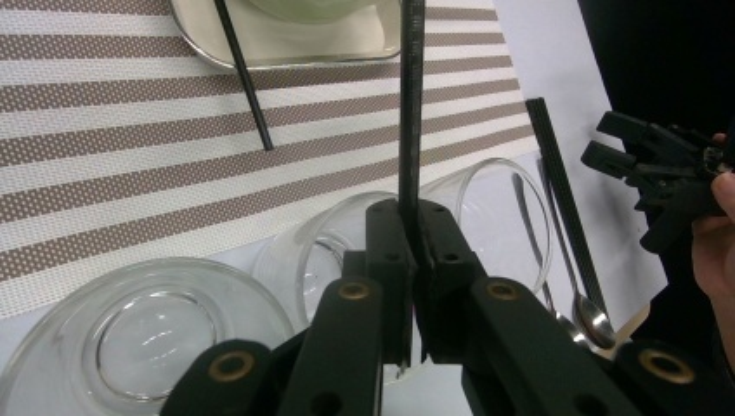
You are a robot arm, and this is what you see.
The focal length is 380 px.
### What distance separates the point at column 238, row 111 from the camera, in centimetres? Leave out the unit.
21.0

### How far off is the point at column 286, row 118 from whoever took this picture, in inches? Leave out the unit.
8.9

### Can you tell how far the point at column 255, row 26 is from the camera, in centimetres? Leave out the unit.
22.0

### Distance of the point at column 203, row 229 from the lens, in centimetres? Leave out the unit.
19.1

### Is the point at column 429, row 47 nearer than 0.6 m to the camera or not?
Yes.

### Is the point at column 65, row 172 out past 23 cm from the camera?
No.

